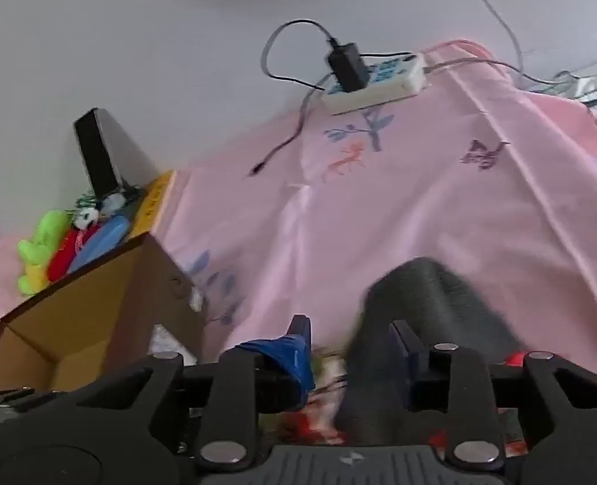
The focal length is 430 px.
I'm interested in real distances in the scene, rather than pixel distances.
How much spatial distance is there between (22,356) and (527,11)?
1004 mm

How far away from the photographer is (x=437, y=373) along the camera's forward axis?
0.091m

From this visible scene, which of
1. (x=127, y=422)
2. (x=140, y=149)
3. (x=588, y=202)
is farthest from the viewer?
(x=140, y=149)

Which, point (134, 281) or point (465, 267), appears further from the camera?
point (134, 281)

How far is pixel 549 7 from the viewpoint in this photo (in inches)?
23.62

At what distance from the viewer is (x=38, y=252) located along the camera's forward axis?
752 millimetres

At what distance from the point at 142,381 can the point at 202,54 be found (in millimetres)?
703

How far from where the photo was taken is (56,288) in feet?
1.551

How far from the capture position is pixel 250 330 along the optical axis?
1.324ft

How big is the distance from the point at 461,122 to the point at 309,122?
0.280 metres

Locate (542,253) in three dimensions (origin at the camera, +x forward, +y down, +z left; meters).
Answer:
(0.300, 0.010, -0.191)

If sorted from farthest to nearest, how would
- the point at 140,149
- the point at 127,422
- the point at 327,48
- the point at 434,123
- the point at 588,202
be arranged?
the point at 140,149, the point at 327,48, the point at 434,123, the point at 588,202, the point at 127,422

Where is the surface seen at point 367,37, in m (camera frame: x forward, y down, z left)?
(0.663, -0.347, -0.110)

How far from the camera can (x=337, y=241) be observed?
1.444ft

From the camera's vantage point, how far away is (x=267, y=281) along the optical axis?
1.456ft

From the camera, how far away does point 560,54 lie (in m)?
0.655

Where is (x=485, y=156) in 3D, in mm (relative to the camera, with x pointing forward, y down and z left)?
(416, -91, -196)

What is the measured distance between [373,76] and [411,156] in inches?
8.20

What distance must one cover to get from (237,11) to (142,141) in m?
0.309

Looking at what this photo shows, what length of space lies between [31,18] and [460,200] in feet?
2.583

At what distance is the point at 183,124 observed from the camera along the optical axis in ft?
2.504

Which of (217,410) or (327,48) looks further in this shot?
(327,48)

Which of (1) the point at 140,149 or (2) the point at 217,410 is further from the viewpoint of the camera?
(1) the point at 140,149
